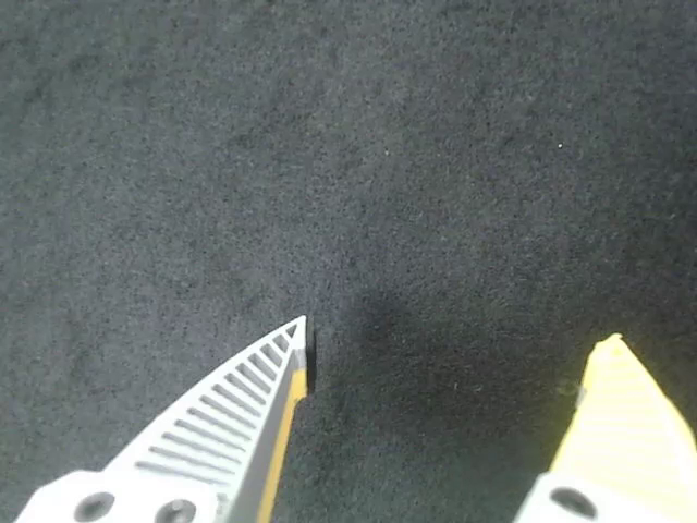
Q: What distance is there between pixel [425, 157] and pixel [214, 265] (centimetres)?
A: about 6.9 cm
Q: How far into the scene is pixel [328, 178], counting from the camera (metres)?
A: about 0.144 m
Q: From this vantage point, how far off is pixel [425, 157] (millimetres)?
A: about 141 mm
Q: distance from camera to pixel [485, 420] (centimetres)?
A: about 14.2 cm
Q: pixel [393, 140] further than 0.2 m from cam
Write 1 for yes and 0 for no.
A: 0
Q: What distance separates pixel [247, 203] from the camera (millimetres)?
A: about 146 mm
